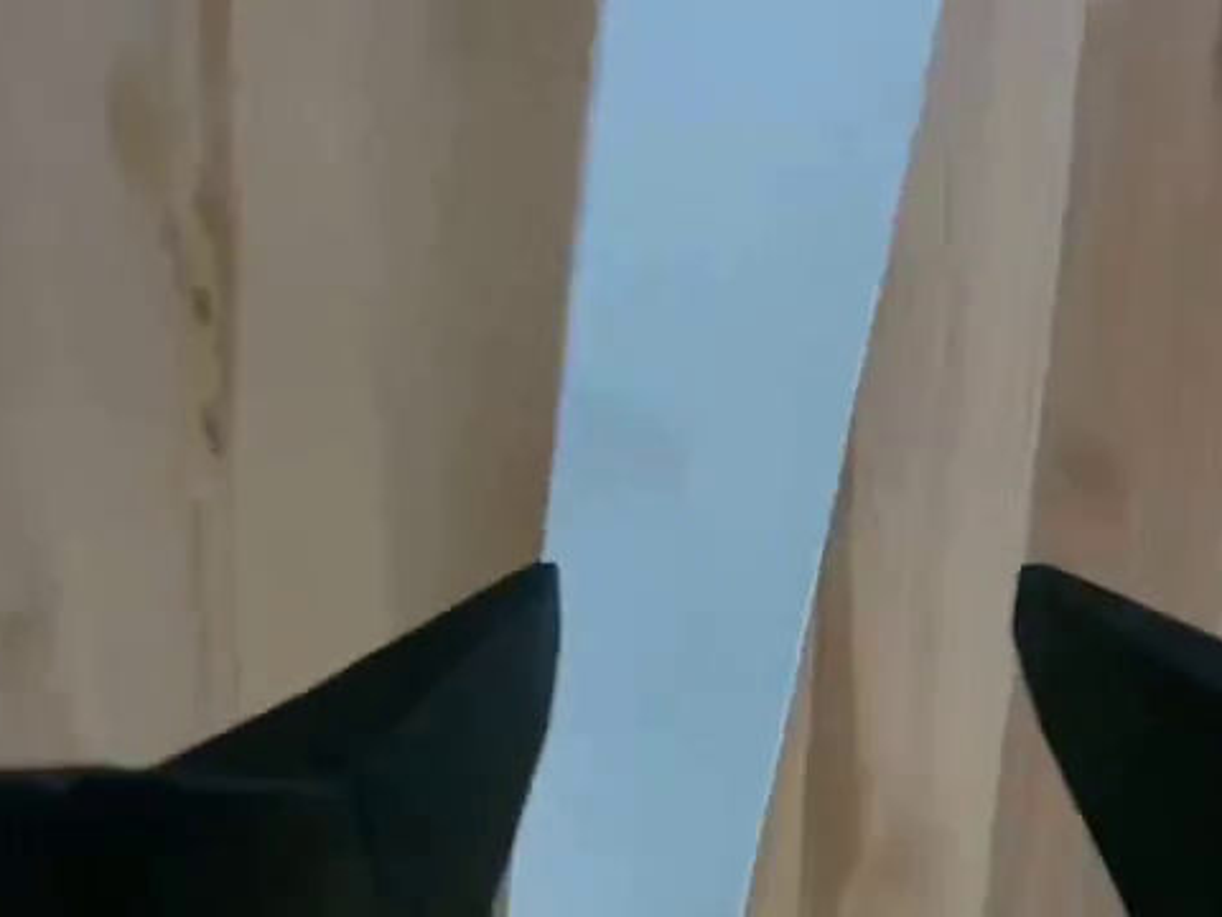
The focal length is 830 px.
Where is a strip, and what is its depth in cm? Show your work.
Location: (716, 383)
Edges: (559, 440), (835, 470)
Size in pixels = sqrt((835 - 559)^2 + (470 - 440)^2) = 278 px
Real size: about 5.9 cm
Distance = focal length * real size / size in pixels = 830 * 5.9 / 278 = 17.6 cm
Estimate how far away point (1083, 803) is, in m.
0.089
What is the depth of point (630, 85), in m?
0.163
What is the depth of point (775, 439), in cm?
17.3
